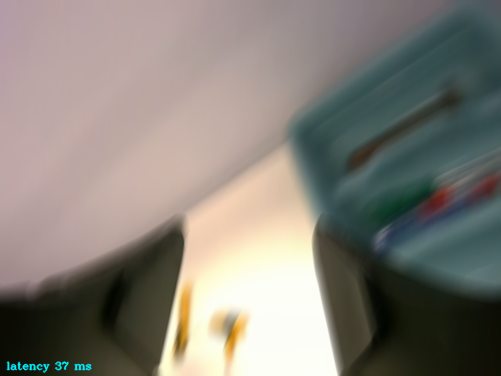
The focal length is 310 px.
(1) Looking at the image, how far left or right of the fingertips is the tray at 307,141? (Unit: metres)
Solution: 0.092 right
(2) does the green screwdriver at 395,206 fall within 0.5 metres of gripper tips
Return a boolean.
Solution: true
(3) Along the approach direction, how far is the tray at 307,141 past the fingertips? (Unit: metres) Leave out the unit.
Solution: 0.295
